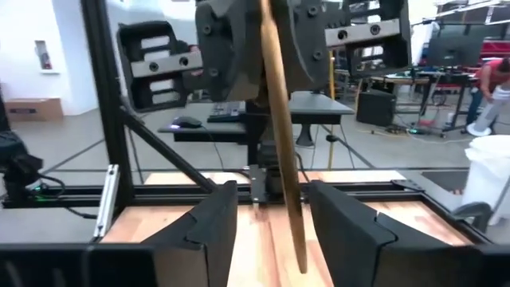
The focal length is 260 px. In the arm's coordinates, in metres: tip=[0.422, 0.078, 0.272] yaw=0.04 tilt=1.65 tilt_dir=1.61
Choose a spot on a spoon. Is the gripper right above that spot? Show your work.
Spoon: pixel (284, 151)
Where the gripper would land: (278, 189)
Error right in the picture ≈ 0.002 m
Error up in the picture ≈ -0.002 m
Picture right, in the arm's axes = (cos(yaw), sin(yaw)) = (cos(0.04), sin(0.04)) = (0.999, 0.040)
Picture up, in the arm's axes = (-sin(yaw), cos(yaw)) = (-0.040, 0.999)
Move = error right * picture right + error up * picture up = 0.002 * (0.999, 0.040) + (-0.002) * (-0.040, 0.999) = (0.002, -0.002) m
Goal = tip + move = (0.422, 0.078) + (0.002, -0.002) = (0.424, 0.076) m
Length of the move = sqrt(0.002^2 + (-0.002)^2) = 0.003 m
Lined up (within 0.02 m)? 0.003 < 0.02, so yes
